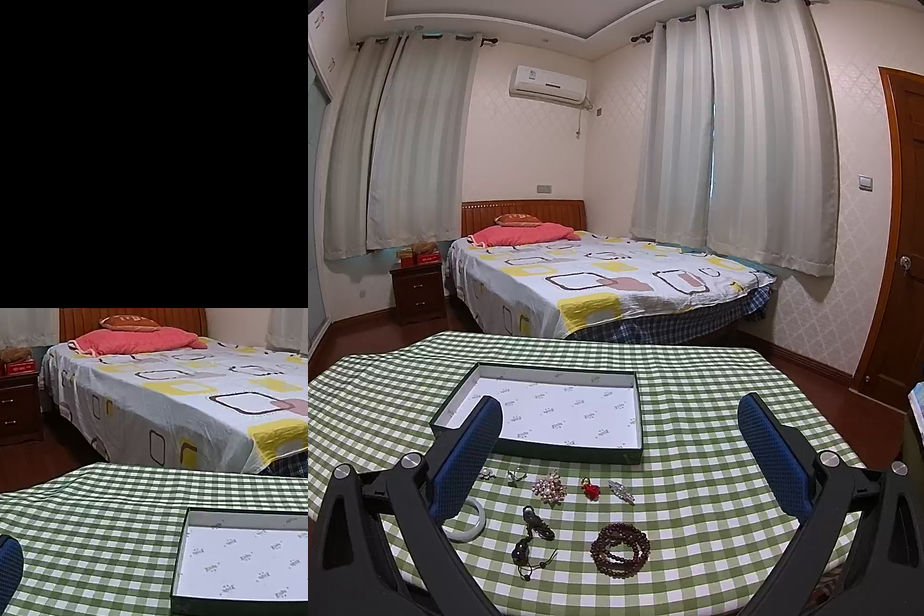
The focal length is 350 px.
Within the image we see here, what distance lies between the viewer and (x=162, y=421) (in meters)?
1.136

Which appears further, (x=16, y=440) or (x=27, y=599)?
(x=16, y=440)

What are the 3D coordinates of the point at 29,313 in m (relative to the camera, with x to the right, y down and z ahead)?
(-0.924, -1.066, 2.267)

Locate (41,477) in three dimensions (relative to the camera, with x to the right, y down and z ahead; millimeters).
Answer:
(-629, 90, 1882)

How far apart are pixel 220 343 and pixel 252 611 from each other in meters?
2.901

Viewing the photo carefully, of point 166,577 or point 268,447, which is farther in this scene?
point 268,447

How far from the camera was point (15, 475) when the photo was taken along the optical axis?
1.885 metres

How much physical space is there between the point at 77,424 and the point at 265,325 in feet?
5.418

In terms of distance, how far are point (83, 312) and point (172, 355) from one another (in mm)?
909

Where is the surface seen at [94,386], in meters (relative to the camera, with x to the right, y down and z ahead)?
(-0.294, -0.364, 1.658)

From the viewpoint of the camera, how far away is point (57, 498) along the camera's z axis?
26.92 inches

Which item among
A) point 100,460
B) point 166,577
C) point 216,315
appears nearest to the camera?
point 166,577

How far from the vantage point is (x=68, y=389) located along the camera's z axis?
201.8cm

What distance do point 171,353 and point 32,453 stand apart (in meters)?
1.141

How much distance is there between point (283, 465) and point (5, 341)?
2165mm

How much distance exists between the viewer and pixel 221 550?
52.8cm

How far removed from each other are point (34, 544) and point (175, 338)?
2.201m

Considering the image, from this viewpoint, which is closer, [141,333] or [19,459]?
[19,459]

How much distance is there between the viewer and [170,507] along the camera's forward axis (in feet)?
2.151

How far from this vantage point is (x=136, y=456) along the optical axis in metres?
1.340

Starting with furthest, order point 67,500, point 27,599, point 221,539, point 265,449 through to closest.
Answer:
point 265,449 → point 67,500 → point 221,539 → point 27,599

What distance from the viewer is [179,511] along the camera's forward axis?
2.102 feet

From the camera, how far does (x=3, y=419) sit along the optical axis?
7.243ft
